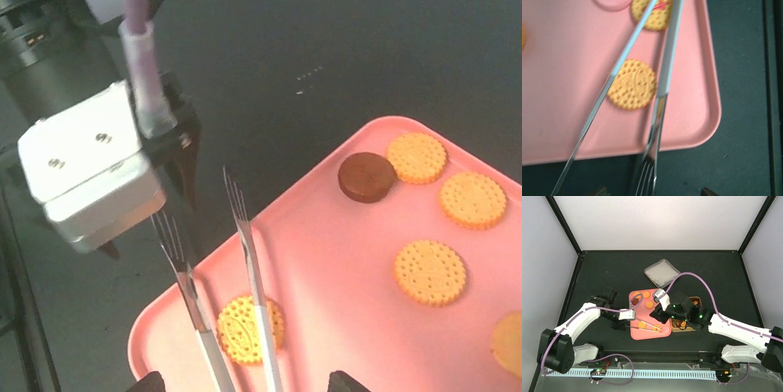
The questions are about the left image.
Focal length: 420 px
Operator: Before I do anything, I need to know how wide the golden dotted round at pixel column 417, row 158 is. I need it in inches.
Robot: 2 in
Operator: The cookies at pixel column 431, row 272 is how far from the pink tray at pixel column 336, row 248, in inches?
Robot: 3 in
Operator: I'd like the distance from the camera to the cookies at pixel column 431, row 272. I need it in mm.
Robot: 291 mm
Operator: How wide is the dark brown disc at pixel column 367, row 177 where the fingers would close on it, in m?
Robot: 0.04 m
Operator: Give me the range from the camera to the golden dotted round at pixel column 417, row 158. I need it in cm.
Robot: 35 cm
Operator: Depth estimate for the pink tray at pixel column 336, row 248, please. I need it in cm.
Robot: 32 cm
